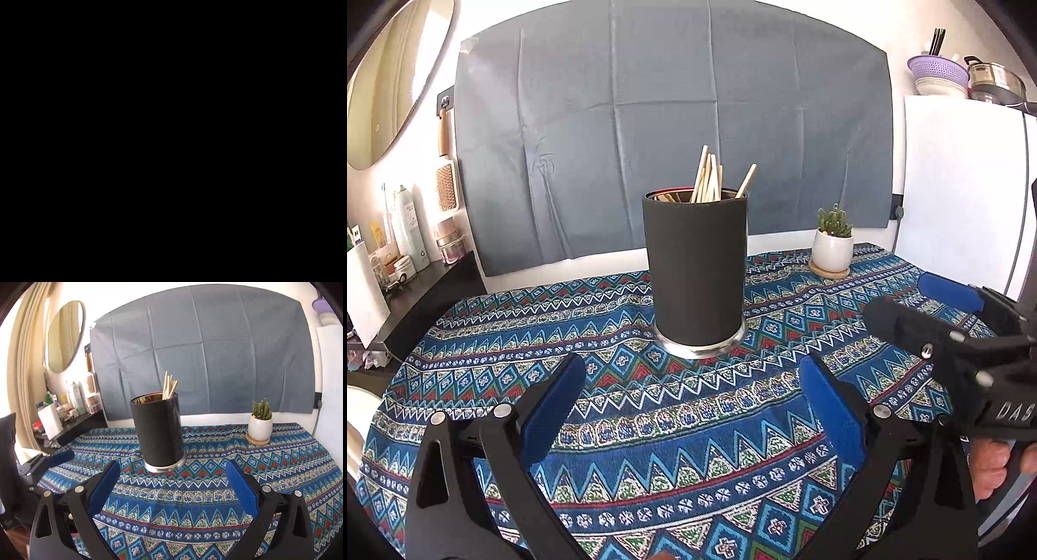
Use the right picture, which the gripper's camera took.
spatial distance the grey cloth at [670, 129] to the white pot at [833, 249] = 15 in
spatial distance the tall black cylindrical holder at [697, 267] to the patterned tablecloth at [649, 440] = 6 in
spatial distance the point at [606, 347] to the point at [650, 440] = 5 in
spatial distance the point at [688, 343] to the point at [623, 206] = 14 in
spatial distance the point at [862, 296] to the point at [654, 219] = 14 in
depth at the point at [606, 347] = 12 in
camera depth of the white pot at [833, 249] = 16 in
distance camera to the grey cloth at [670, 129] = 18 in
